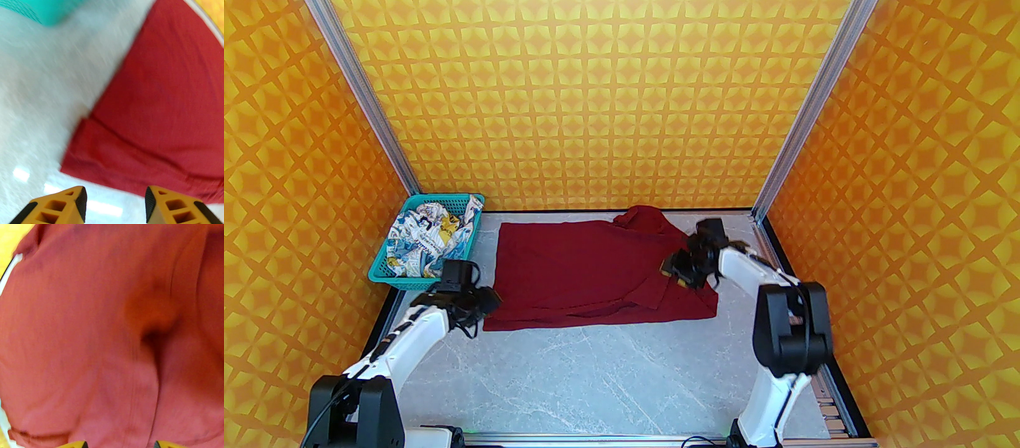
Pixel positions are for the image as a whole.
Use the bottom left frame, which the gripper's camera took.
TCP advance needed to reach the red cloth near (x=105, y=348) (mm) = 88
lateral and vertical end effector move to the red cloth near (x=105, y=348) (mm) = left by 12 / up by 22
